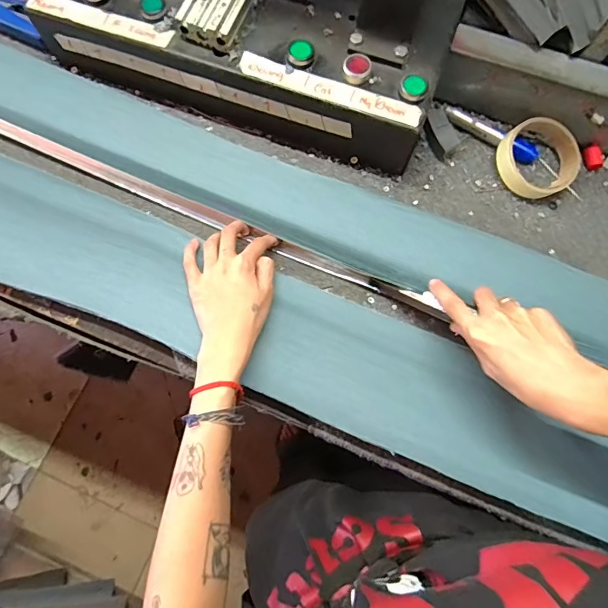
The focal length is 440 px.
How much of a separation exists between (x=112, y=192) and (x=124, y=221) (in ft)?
0.196

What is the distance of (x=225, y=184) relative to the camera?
1.571 feet

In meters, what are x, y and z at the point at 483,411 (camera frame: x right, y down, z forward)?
(0.171, 0.101, 0.424)

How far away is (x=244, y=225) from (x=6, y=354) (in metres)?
1.414

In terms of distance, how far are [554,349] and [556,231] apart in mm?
220

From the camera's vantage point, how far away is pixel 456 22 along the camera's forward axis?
0.461 meters

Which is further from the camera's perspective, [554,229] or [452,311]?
[554,229]

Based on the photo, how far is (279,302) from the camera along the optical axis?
0.439 m

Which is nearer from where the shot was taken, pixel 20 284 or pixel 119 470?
pixel 20 284

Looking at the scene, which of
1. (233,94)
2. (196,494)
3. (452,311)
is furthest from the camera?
(233,94)

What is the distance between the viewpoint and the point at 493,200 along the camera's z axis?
0.498 m

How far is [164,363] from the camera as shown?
44.9 centimetres

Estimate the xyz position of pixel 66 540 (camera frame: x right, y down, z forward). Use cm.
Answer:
(-68.0, 67.3, 128.5)

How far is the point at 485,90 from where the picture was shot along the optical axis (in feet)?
1.639

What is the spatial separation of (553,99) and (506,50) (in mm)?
74

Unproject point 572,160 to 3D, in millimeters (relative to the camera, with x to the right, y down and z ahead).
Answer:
(309, -166, 497)

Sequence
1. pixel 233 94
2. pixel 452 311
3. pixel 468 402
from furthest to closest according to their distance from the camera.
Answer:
1. pixel 233 94
2. pixel 468 402
3. pixel 452 311

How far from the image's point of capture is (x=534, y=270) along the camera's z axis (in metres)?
0.445

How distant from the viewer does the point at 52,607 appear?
112.2cm

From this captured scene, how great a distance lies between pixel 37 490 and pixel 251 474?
65.2 centimetres

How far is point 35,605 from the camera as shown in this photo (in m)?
1.109

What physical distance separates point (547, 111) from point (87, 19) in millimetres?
521

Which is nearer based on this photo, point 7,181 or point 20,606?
point 7,181
